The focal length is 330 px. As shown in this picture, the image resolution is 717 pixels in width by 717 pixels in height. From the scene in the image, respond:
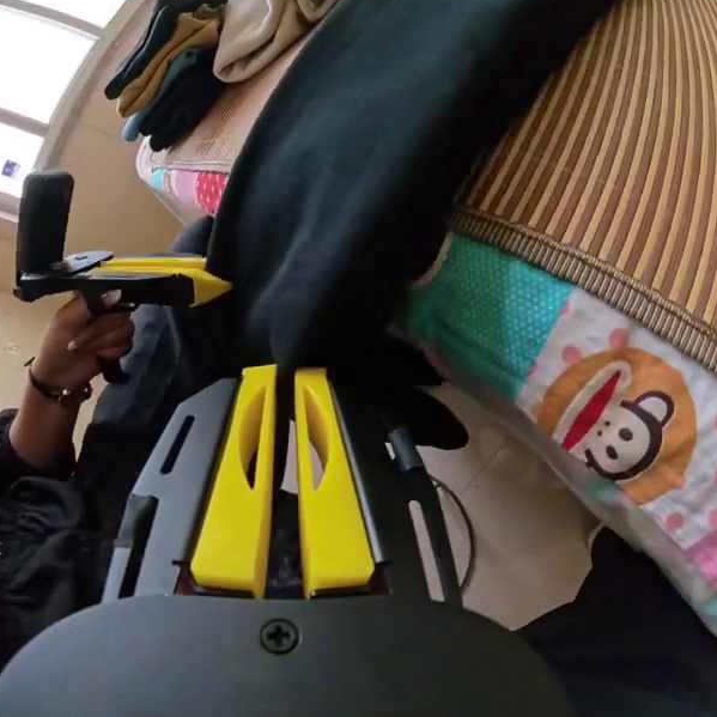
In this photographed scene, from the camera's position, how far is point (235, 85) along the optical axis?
0.38 m

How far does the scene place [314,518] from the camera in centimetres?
6.8

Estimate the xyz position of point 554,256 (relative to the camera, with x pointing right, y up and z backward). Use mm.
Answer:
(82, 41, -125)

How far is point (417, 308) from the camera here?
0.589 ft

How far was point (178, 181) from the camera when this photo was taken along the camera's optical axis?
0.41m

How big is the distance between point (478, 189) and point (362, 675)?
177 millimetres

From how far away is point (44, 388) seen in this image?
21.7 centimetres

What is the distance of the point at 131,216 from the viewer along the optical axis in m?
1.14

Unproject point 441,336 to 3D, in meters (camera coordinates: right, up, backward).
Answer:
(0.043, 0.011, -0.175)

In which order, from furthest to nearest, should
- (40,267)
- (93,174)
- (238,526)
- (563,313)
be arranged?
(93,174), (40,267), (563,313), (238,526)

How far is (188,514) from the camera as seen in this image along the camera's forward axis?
61mm

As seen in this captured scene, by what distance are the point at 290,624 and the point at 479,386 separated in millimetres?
152

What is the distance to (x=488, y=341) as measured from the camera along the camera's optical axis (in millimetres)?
155

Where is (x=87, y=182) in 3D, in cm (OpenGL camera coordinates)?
(-103.5, 74.4, -94.8)

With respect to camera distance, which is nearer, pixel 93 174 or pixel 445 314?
pixel 445 314

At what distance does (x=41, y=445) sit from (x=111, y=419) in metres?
0.09

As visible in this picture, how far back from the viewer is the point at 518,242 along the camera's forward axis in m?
0.14

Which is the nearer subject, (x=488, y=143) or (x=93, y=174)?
(x=488, y=143)

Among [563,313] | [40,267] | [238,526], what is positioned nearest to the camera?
[238,526]

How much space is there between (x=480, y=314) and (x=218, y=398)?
12.0 cm

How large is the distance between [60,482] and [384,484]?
0.36 meters

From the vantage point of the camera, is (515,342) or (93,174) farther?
(93,174)

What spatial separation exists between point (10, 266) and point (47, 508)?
1369 mm
